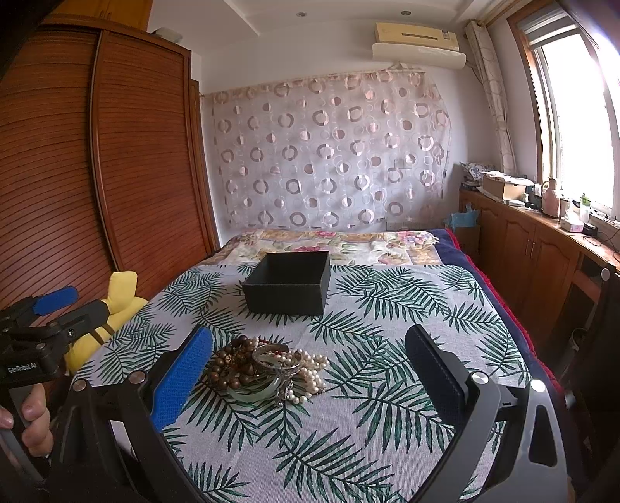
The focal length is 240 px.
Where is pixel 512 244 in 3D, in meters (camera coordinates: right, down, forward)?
(1.333, -0.110, 1.142)

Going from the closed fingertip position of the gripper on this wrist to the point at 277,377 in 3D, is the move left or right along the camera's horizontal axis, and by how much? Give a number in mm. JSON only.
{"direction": "left", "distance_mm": 36}

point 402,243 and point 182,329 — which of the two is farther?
point 402,243

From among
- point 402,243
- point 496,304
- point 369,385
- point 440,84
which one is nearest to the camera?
point 369,385

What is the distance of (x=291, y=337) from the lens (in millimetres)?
332

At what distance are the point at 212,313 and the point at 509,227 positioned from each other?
1719 millimetres

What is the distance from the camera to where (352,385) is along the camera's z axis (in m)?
0.243

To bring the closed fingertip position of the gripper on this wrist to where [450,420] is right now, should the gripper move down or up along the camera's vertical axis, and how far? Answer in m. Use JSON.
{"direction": "down", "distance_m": 0.017}

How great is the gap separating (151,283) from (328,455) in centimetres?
114.0

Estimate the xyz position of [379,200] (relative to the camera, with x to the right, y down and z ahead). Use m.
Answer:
(0.659, -0.561, 2.102)

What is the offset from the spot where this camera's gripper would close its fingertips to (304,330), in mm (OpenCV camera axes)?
(-7, 66, 213)

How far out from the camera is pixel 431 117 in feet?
5.451

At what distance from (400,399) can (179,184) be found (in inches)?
55.53

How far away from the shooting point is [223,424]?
0.667 feet

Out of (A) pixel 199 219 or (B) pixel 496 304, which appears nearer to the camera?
(B) pixel 496 304

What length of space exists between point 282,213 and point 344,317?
205.5cm

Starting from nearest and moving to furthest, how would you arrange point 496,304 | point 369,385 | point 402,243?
1. point 369,385
2. point 496,304
3. point 402,243

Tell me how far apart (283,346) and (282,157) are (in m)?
2.101

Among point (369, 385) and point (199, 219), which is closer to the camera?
point (369, 385)

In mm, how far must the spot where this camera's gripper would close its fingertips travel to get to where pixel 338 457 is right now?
153

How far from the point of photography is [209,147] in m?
2.127

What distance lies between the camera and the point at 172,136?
105.1 cm

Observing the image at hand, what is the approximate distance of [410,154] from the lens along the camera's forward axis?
1.855 metres

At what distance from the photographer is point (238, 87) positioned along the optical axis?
1.835 m

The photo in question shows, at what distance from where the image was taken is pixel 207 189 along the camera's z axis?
2.227 meters

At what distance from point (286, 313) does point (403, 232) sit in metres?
1.317

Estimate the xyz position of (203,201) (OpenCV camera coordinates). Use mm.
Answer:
(-689, -391, 1424)
